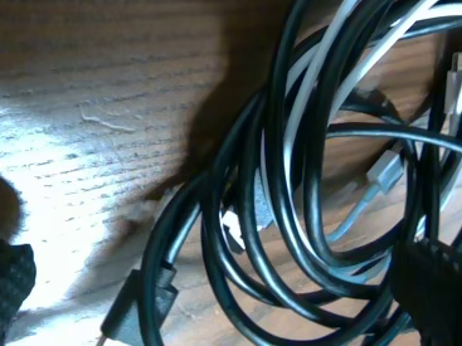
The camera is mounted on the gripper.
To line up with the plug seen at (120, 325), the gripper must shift left.
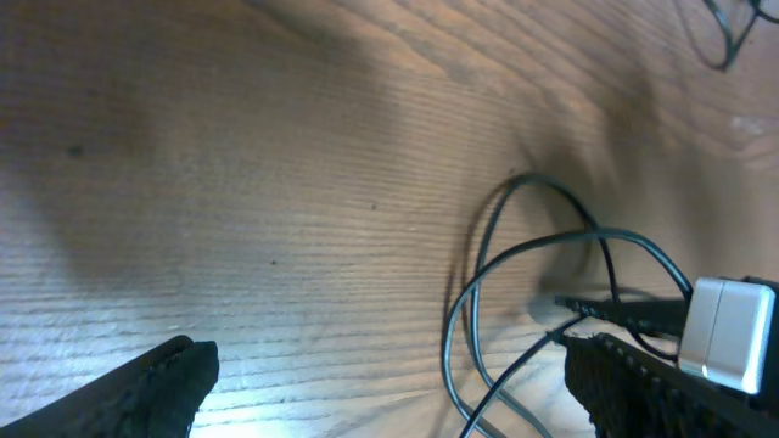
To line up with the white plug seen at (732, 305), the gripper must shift right.
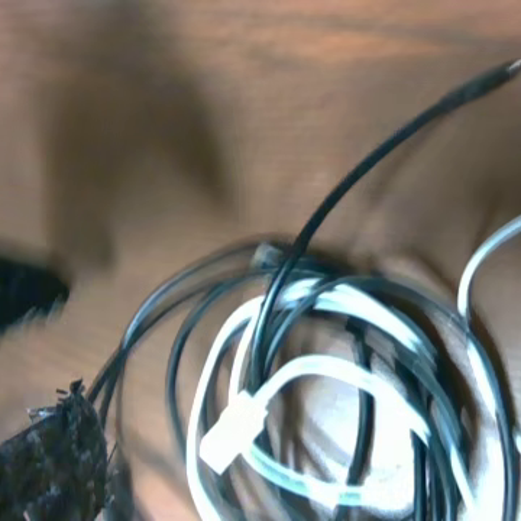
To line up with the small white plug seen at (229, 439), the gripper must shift left.
